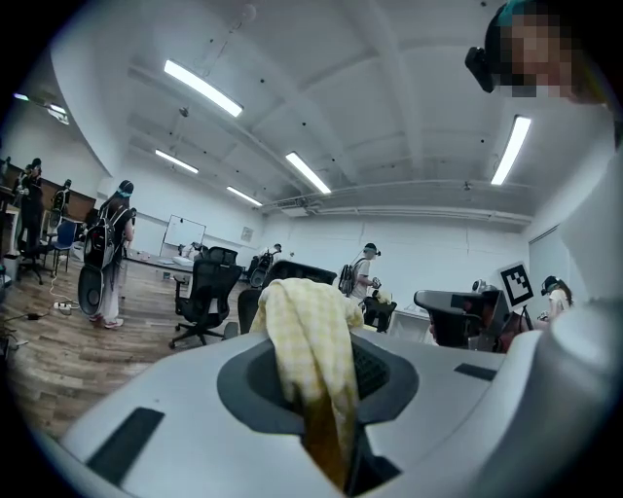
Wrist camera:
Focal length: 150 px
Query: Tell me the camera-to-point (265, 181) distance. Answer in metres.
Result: Depth: 4.40 meters.
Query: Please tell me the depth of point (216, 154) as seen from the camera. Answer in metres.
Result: Estimated at 3.21 meters.
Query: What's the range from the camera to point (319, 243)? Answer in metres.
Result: Point (319, 243) sits about 4.46 meters away.
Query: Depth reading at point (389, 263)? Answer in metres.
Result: I'd estimate 3.22 meters.
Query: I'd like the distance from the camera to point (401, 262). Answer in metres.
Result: It's roughly 3.07 meters from the lens.
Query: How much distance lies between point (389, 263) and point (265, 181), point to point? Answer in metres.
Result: They're about 4.38 meters apart.
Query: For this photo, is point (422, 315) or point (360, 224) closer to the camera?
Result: Pretty sure it's point (422, 315).
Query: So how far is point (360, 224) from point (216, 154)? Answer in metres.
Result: ~4.49 meters
